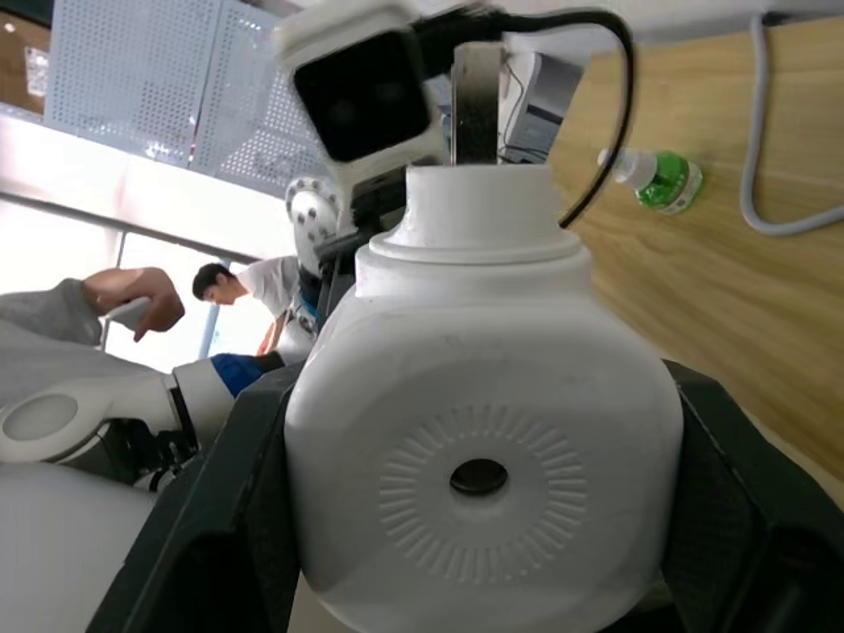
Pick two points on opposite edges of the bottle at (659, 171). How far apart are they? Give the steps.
Actual span ≈ 4.8 cm
Endpoints: (645, 206), (668, 151)
Span in pixels = √((668 − 645)² + (206 − 151)²) = 60 px
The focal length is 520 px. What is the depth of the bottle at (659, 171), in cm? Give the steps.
Distance = focal length × actual span / span in pixels = 520 × 4.8 / 60 = 41.6 cm
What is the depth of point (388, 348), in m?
0.067
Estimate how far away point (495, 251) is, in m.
0.071
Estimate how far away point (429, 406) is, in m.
0.069
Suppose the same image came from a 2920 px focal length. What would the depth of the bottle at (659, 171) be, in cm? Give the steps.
Distance = focal length × actual span / span in pixels = 2920 × 4.8 / 60 = 233.6 cm
